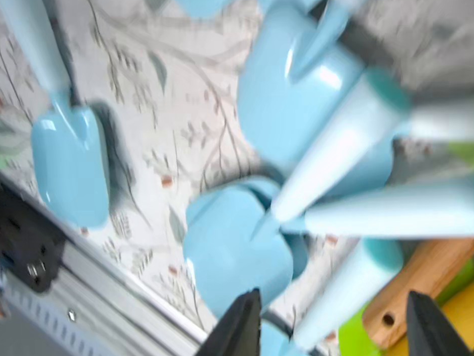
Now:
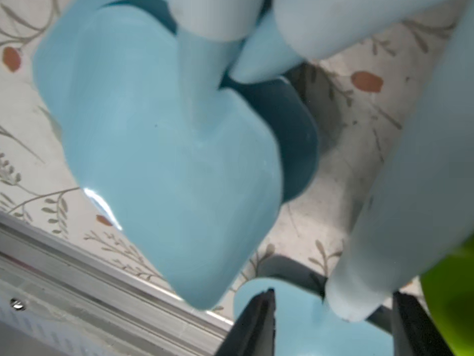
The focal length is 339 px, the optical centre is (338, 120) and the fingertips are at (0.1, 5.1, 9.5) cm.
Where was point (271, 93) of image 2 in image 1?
[293, 238]
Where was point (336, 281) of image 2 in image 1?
[300, 328]
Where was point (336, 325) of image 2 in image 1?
[294, 355]
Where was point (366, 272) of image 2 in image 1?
[316, 322]
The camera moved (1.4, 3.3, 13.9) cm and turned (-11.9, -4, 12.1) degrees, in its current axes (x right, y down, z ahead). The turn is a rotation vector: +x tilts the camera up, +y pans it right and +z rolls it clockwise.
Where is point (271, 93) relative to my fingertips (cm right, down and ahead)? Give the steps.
Same point in image 1: (293, 238)
Lens distortion: small, but non-square pixels can throw off triangulation
Depth: about 8.6 cm
Right of the camera = (x - centre x) * depth / focal length = (271 - 338) * 8.6 / 339 = -1.7 cm
Down from the camera = (y - centre y) * depth / focal length = (93 - 120) * 8.6 / 339 = -0.7 cm
Offset = (right, down, depth) - fingertips = (-1.7, -0.7, 8.6) - (0.1, 5.1, 9.5) = (-1.8, -5.8, -0.9) cm
If I closed now, would that point be between the fingertips? no
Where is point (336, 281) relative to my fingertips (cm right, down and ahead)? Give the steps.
Same point in image 1: (300, 328)
Lens distortion: small, but non-square pixels can throw off triangulation
Depth: about 10.6 cm
Right of the camera: about -0.1 cm
Down from the camera: about 4.7 cm
Offset = (right, down, depth) - fingertips = (-0.1, 4.7, 10.6) - (0.1, 5.1, 9.5) = (-0.2, -0.4, 1.1) cm
If I closed now, would that point be between the fingertips? maybe
